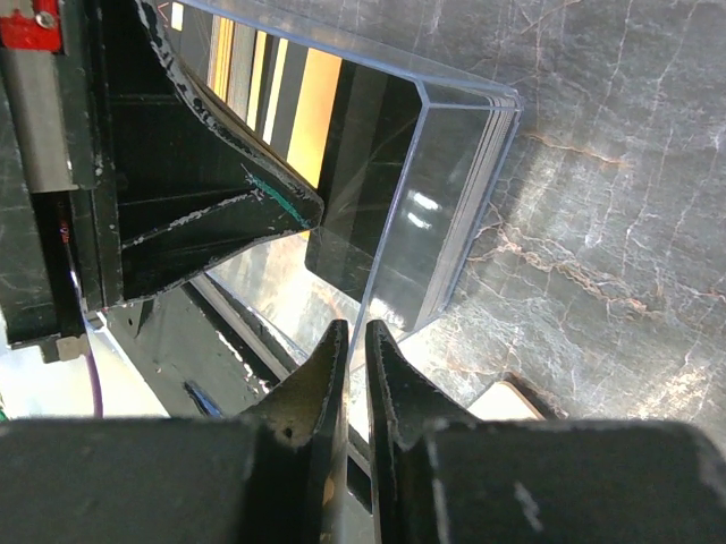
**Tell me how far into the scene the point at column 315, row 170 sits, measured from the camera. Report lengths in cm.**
21.0

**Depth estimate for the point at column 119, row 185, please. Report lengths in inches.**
4.7

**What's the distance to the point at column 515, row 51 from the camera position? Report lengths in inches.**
6.2

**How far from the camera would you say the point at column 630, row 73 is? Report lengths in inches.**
5.5

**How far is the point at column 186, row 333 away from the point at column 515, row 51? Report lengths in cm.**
27.0

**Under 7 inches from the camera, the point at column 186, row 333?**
No

